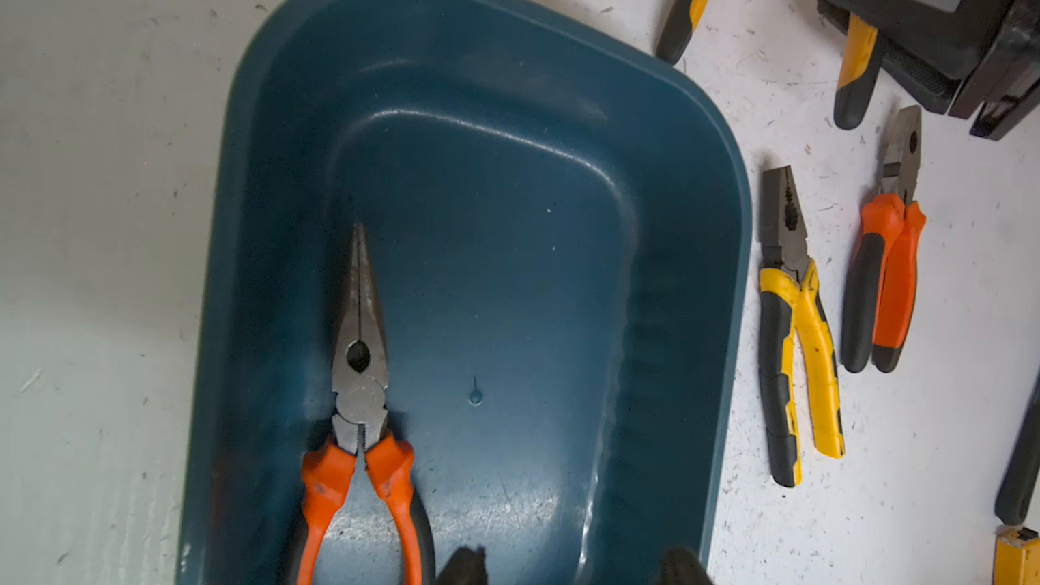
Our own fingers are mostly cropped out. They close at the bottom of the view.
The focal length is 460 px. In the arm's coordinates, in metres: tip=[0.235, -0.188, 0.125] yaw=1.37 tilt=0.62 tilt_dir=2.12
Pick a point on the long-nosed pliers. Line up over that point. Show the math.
Long-nosed pliers: pixel (360, 398)
Spot straight below the gripper: (451, 423)
Gap right in the image ≈ -0.035 m
Gap up in the image ≈ 0.017 m
Image right, in the arm's axes = (cos(yaw), sin(yaw)) = (cos(1.37), sin(1.37)) = (0.199, 0.980)
Image up, in the arm's axes = (-sin(yaw), cos(yaw)) = (-0.980, 0.199)
Move = gap right · image right + gap up · image up = -0.035 · (0.199, 0.980) + 0.017 · (-0.980, 0.199) = (-0.024, -0.031) m
Goal = tip + move = (0.235, -0.188) + (-0.024, -0.031) = (0.211, -0.219) m
Length of the move = √((-0.024)² + (-0.031)²) = 0.039 m
Lined up before the move (within 0.02 m)? 0.039 ≥ 0.02, so no
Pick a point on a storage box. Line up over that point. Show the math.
Storage box: pixel (462, 117)
Spot straight below the gripper: (451, 423)
Gap right in the image ≈ 0.005 m
Gap up in the image ≈ 0.117 m
Image right, in the arm's axes = (cos(yaw), sin(yaw)) = (cos(1.37), sin(1.37)) = (0.199, 0.980)
Image up, in the arm's axes = (-sin(yaw), cos(yaw)) = (-0.980, 0.199)
Move = gap right · image right + gap up · image up = 0.005 · (0.199, 0.980) + 0.117 · (-0.980, 0.199) = (-0.114, 0.028) m
Goal = tip + move = (0.235, -0.188) + (-0.114, 0.028) = (0.121, -0.160) m
Length of the move = √((-0.114)² + 0.028²) = 0.117 m
Lined up before the move (within 0.02 m)? 0.117 ≥ 0.02, so no
